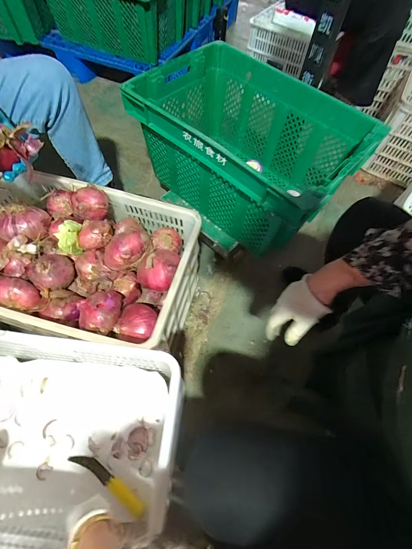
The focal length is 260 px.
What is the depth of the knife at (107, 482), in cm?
60.0
